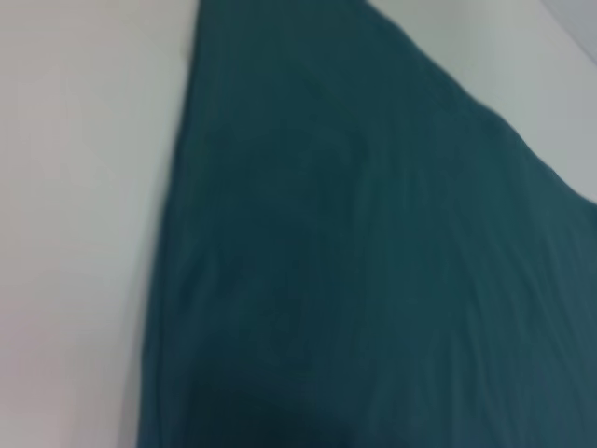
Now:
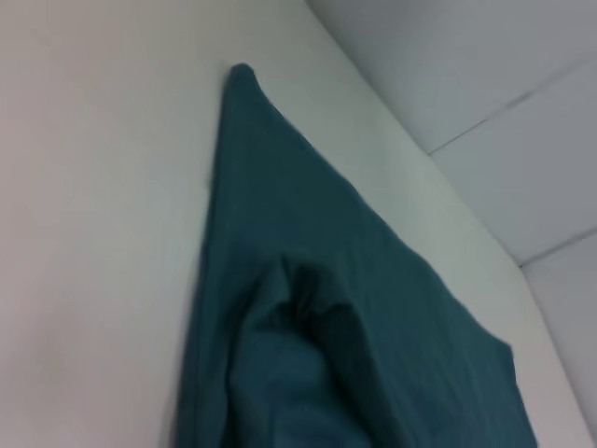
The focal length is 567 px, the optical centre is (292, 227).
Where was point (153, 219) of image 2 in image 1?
[103, 131]
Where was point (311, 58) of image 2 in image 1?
out of view
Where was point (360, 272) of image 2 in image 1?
[408, 150]
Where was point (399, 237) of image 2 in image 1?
[468, 95]
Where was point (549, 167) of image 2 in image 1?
out of view
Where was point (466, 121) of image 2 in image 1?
out of view
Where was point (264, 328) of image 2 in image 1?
[260, 248]
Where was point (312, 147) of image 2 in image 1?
out of view
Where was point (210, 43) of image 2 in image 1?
out of view
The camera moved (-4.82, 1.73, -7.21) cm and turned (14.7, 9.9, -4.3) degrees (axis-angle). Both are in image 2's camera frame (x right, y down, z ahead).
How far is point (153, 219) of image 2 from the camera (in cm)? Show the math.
Match in image 1: (103, 131)
Lens distortion: small
With the camera's turn undone = (103, 131) rotated by (-14.7, -9.9, 4.3) degrees = (-8, 257)
Parallax in x = -8 − 153 = -161 px
Pixels from centre = -8 − 292 = -300 px
Depth = (focal length × move right − pixels from centre × move ahead) ÷ parallax = (567 × (-4.82) − (-300) × (-7.21)) ÷ (-161) = (-2732.94 − 2163) ÷ (-161) = -4895.94 ÷ (-161) = 30.4 cm
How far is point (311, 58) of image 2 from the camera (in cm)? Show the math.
Match in image 1: out of view, so can't triangulate
Depth ≈ 71.2 cm
